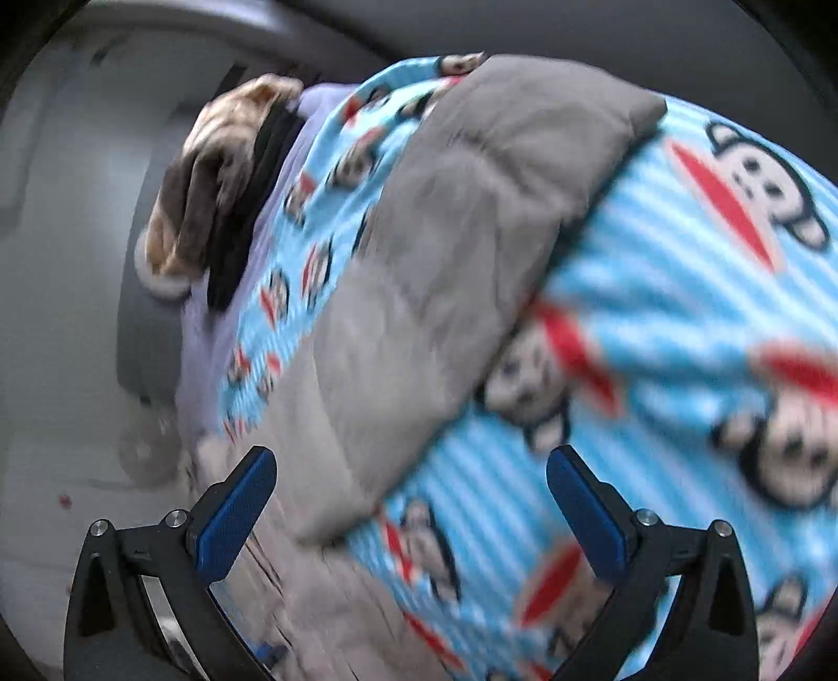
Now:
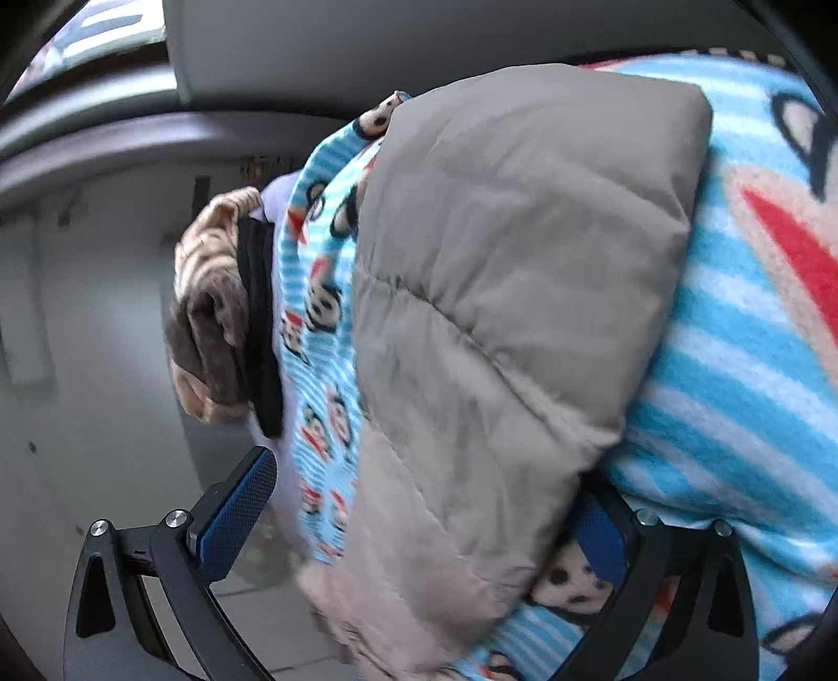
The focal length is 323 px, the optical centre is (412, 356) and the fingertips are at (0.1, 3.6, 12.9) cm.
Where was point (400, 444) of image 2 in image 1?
[398, 253]
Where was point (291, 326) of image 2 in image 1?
[301, 191]
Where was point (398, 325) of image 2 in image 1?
[445, 160]
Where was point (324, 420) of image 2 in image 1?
[292, 282]
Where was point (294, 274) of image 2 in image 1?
[328, 147]
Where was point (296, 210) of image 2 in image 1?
[357, 100]
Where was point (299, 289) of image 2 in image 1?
[328, 159]
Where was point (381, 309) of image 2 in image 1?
[433, 153]
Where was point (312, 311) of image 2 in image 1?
[340, 171]
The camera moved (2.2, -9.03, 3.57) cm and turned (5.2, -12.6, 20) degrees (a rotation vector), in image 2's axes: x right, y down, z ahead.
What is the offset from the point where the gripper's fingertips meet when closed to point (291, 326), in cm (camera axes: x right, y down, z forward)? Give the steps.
Match in image 1: (301, 191)
Lens distortion: too large to triangulate
Estimated depth ≈ 32.5 cm
Right of the camera ≈ -12.8 cm
Down from the camera ≈ -3.2 cm
From the fingertips = (right, down, depth) - fingertips = (-12.8, -3.2, 32.5) - (0.1, 3.6, 12.9) = (-12.9, -6.8, 19.6) cm
Between the fingers? no
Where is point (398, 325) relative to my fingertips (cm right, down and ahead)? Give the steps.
Match in image 1: (445, 160)
Lens distortion: too large to triangulate
Estimated depth ≈ 13.5 cm
Right of the camera = (x - centre x) × depth / focal length = (398 - 412) × 13.5 / 323 = -0.6 cm
Down from the camera = (y - centre y) × depth / focal length = (325 - 356) × 13.5 / 323 = -1.3 cm
From the fingertips = (right, down, depth) - fingertips = (-0.6, -1.3, 13.5) - (0.1, 3.6, 12.9) = (-0.7, -4.9, 0.6) cm
Between the fingers? no
